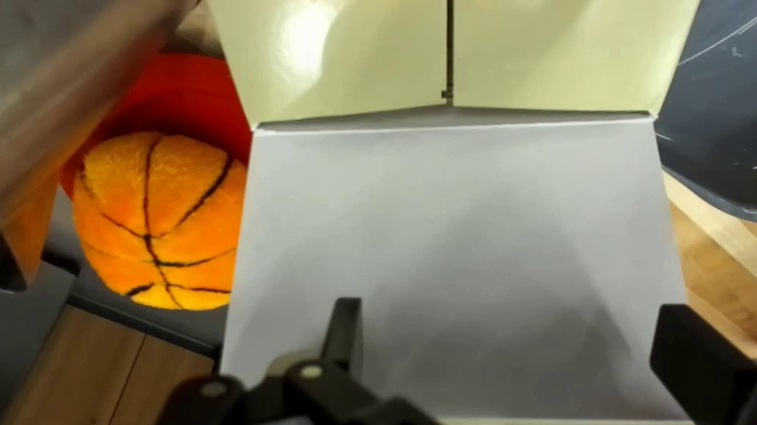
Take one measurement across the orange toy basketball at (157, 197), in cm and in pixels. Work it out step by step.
Actual span: about 12.3 cm
Edge pixels: (142, 303), (166, 135)
Span in the image = sqrt((166 - 142)^2 + (303 - 135)^2) = 170 px
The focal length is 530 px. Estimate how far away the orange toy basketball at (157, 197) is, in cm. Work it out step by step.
Depth = focal length * actual span / span in the image = 530 * 12.3 / 170 = 38.3 cm
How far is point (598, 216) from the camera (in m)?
0.185
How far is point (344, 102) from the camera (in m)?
0.198
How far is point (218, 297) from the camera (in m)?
0.400
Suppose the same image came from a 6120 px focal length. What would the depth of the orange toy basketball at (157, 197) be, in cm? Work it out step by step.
Depth = focal length * actual span / span in the image = 6120 * 12.3 / 170 = 442.8 cm
